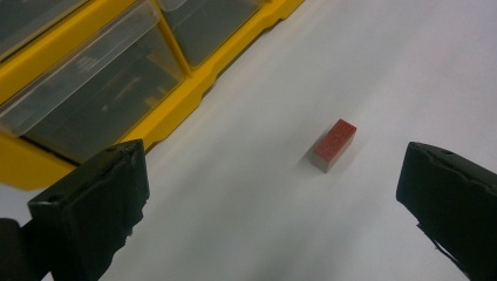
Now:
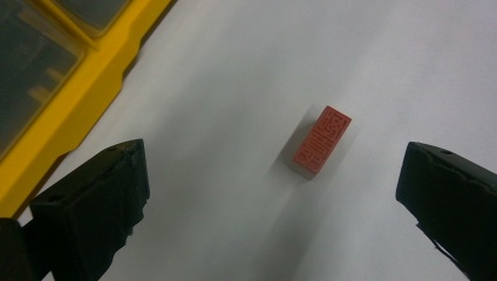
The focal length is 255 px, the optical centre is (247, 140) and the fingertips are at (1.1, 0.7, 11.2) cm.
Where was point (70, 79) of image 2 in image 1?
[171, 94]
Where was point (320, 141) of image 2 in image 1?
[333, 140]
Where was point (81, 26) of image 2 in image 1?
[186, 62]
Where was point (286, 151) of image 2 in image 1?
[309, 151]
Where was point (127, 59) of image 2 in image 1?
[207, 85]
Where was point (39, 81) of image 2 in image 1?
[152, 94]
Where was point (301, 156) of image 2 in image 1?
[319, 148]
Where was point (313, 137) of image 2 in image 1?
[329, 137]
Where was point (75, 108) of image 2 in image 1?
[170, 111]
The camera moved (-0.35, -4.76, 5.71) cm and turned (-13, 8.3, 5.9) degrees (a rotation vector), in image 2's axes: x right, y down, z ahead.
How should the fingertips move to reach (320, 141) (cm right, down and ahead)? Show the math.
In image 1: (333, 140)
Lens distortion: small
Without the rotation = (333, 140) rotated by (13, -8.3, -5.9) degrees = (292, 75)
Parallax in y = 75 - 141 = -66 px
Pixels from centre = 75 - 140 = -65 px
Depth = (focal length · move down - pixels from centre · move ahead) / parallax = (255 · (-4.76) - (-65) · 5.71) / (-66) = (-1213.8 - (-371.15)) / (-66) = -842.65 / (-66) = 12.8 cm
Right of the camera = (x - centre x) · depth / focal length = (320 - 247) · 12.8 / 255 = 3.7 cm
Down from the camera = (y - centre y) · depth / focal length = (141 - 140) · 12.8 / 255 = 0.1 cm
From the fingertips = (right, down, depth) - fingertips = (3.7, 0.1, 12.8) - (1.1, 0.7, 11.2) = (2.6, -0.6, 1.6) cm
Between the fingers? no
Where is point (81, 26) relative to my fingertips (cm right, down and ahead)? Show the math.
In image 1: (186, 62)
Lens distortion: small
Without the rotation = (186, 62) rotated by (13, -8.3, -5.9) degrees = (124, -3)
Parallax in x = 124 - 81 = 43 px
Pixels from centre = 124 - 247 = -123 px
Depth = (focal length · move right - pixels from centre · move ahead) / parallax = (255 · (-0.35) - (-123) · 5.71) / 43 = (-89.25 - (-702.33)) / 43 = 613.08 / 43 = 14.3 cm
Right of the camera = (x - centre x) · depth / focal length = (81 - 247) · 14.3 / 255 = -9.3 cm
Down from the camera = (y - centre y) · depth / focal length = (26 - 140) · 14.3 / 255 = -6.4 cm
From the fingertips = (right, down, depth) - fingertips = (-9.3, -6.4, 14.3) - (1.1, 0.7, 11.2) = (-10.4, -7.1, 3.1) cm
Between the fingers? no
